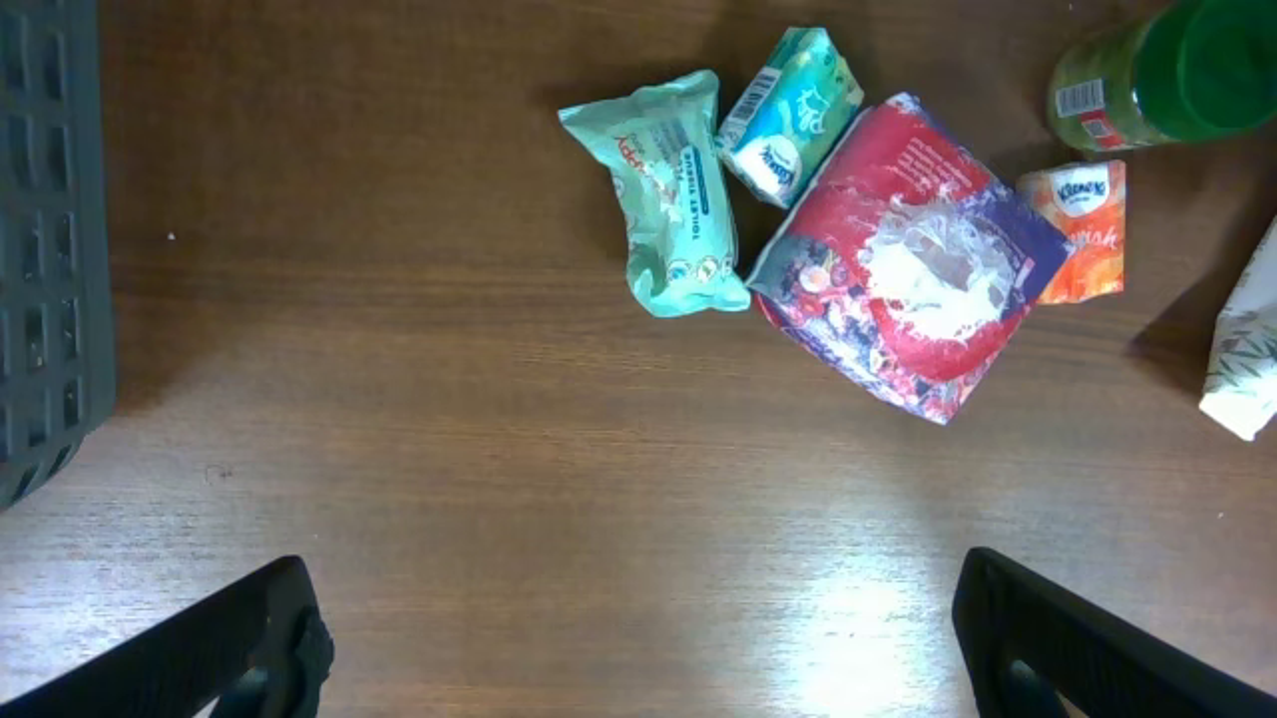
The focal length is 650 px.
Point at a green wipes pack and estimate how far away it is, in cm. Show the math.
Position in the image: (645, 132)
Opposite edges: (636, 93), (698, 310)
Span in pixels = √((698 − 636)² + (310 − 93)²) = 226 px
Real span ≈ 11.4 cm
Distance = focal length × real span ÷ span in pixels = 650 × 11.4 ÷ 226 = 32.8 cm
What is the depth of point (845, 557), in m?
0.415
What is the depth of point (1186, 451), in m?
0.435
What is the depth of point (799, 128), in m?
0.330
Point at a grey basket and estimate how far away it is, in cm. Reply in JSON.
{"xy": [54, 282], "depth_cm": 27.8}
